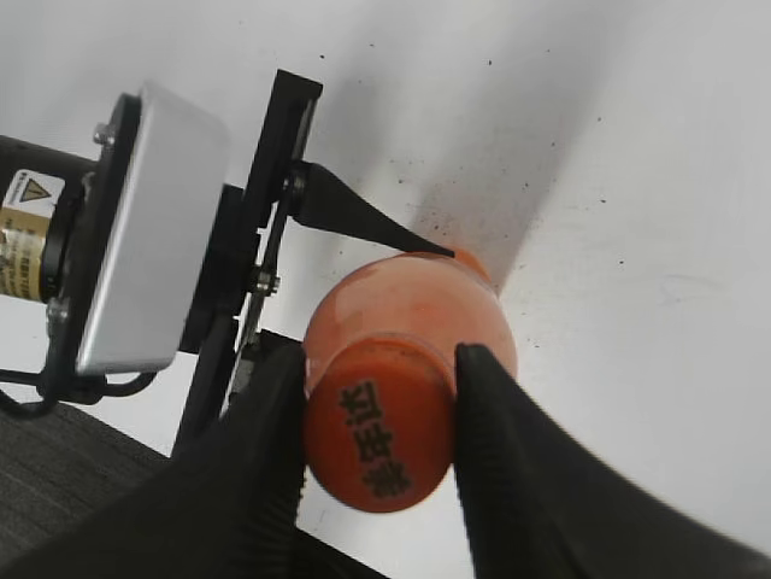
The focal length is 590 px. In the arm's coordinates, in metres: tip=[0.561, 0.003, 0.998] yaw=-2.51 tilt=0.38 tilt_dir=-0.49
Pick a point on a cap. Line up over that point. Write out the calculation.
Cap: at (375, 434)
Where the gripper would land: (382, 391)
Gap right in the picture ~ 0.001 m
Gap up in the picture ~ -0.004 m
Picture right, in the arm's axes = (cos(yaw), sin(yaw)) = (cos(-2.51), sin(-2.51)) = (-0.807, -0.590)
Picture up, in the arm's axes = (-sin(yaw), cos(yaw)) = (0.590, -0.807)
Move = gap right * picture right + gap up * picture up = 0.001 * (-0.807, -0.590) + (-0.004) * (0.590, -0.807) = (-0.003, 0.003) m
Target = tip + move = (0.561, 0.003) + (-0.003, 0.003) = (0.558, 0.006) m
Distance to move = sqrt((-0.003)**2 + 0.003**2) = 0.004 m
Lined up before moving (within 0.02 m)? 0.004 < 0.02, so yes
